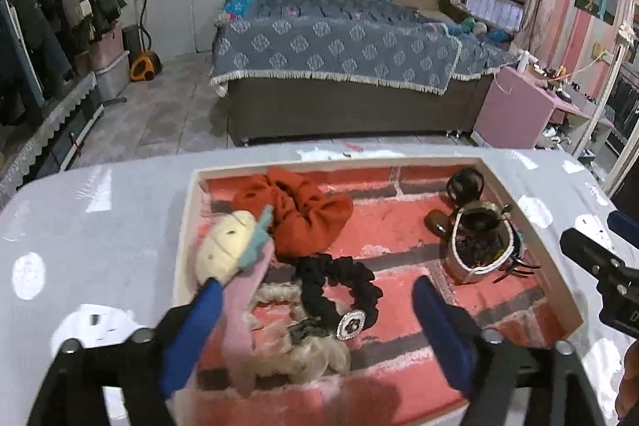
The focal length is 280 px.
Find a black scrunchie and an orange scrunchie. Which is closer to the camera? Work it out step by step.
Black scrunchie: at (319, 269), depth ≈ 20.1 cm
Orange scrunchie: at (308, 219), depth ≈ 22.6 cm
Compare the depths: 20.1 < 22.6
Closer to the camera: black scrunchie
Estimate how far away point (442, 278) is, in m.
0.23
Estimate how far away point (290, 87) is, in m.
1.33
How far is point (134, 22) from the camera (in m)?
2.13
